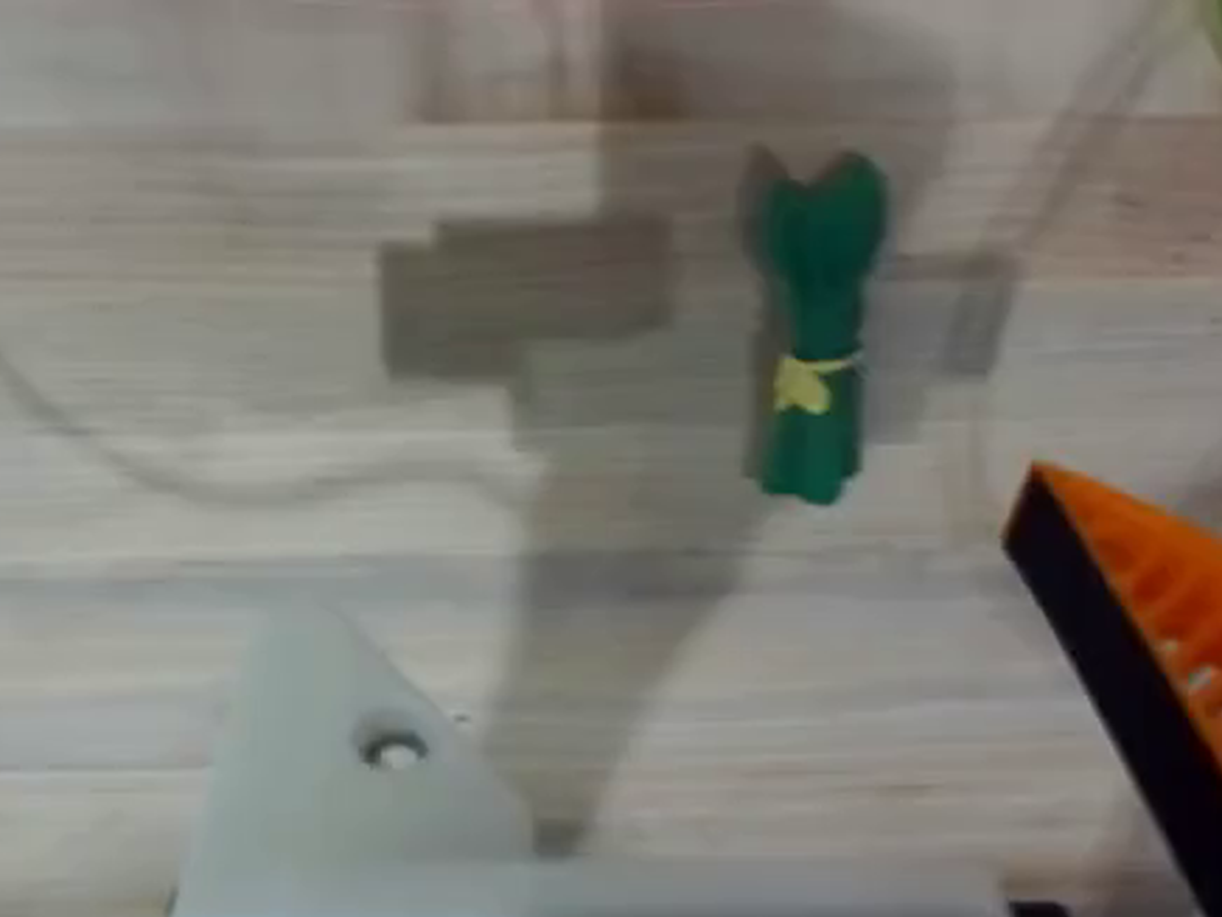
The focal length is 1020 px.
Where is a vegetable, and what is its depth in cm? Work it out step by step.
Pixel: (814, 332)
Edge pixels: (822, 178), (822, 503)
Apparent size = 503 − 178 = 325 px
Actual size ≈ 9.2 cm
Distance = focal length × actual size / apparent size = 1020 × 9.2 / 325 = 28.9 cm
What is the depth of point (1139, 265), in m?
0.303
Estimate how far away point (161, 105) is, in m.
0.284
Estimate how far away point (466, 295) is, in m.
0.304
